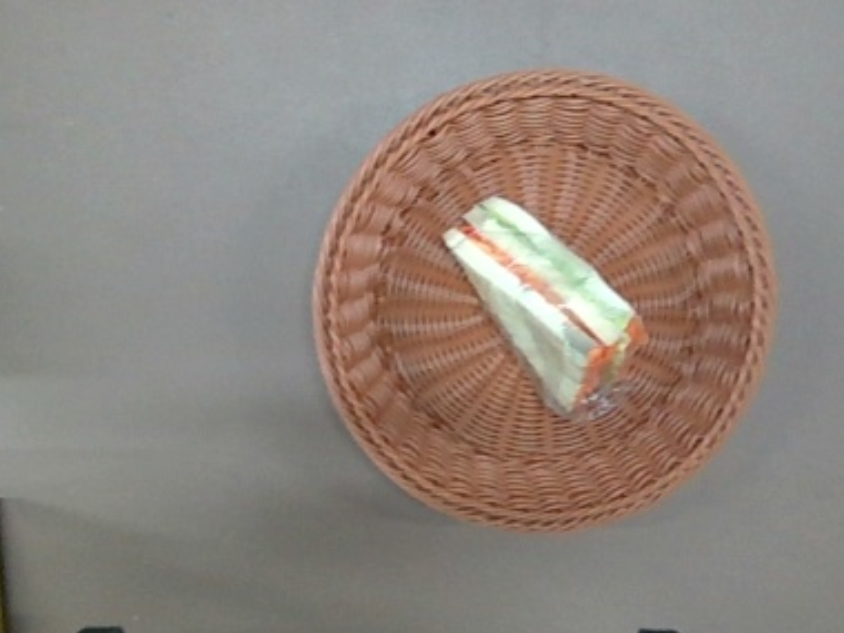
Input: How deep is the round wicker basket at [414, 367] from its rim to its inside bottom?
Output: approx. 47 millimetres
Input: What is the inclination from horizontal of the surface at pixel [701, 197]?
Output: approx. 58 degrees
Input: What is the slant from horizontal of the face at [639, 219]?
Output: approx. 2 degrees
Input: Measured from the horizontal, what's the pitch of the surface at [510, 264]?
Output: approx. 51 degrees
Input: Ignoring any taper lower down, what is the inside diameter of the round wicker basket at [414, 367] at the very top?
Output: approx. 275 millimetres
